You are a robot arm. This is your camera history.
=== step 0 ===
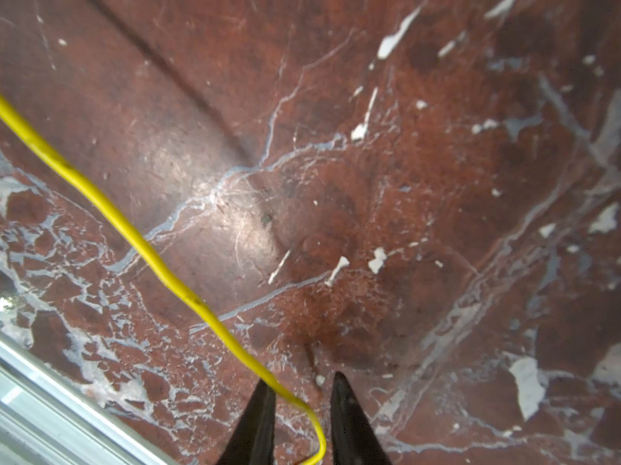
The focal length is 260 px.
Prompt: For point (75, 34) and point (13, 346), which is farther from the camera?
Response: Looks like point (13, 346).

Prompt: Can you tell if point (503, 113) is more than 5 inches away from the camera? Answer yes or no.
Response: No

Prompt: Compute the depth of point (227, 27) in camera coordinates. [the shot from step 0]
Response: That's 3.1 inches.

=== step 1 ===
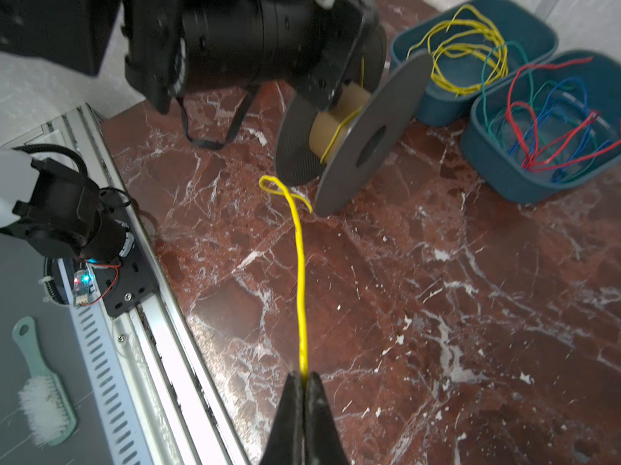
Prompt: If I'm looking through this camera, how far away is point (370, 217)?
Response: Its depth is about 15.6 inches.

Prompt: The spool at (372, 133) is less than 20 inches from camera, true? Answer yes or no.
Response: Yes

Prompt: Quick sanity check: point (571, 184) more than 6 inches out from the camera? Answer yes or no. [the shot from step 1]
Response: Yes

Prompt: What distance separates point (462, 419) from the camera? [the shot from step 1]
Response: Roughly 11.9 inches from the viewpoint.

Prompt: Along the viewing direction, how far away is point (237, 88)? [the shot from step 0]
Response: 3.2 inches from the camera.

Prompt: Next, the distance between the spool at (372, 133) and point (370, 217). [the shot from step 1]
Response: ~6.2 inches

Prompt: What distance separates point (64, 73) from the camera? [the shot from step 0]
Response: About 3.4 inches from the camera.

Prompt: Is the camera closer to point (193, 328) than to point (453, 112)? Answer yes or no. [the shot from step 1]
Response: Yes

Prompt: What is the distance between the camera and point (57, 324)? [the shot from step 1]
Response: Maybe 13.7 inches.

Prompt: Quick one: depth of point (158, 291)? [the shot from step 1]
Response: It's 14.4 inches away.

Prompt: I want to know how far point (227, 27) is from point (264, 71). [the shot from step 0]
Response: That's roughly 0.6 inches.

